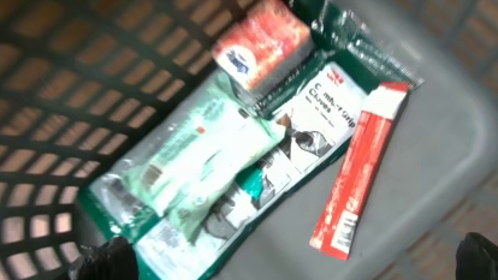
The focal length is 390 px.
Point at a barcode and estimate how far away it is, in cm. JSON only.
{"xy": [347, 222], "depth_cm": 33.1}
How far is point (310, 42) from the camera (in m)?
0.341
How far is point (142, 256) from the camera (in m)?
0.086
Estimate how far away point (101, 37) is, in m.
0.248
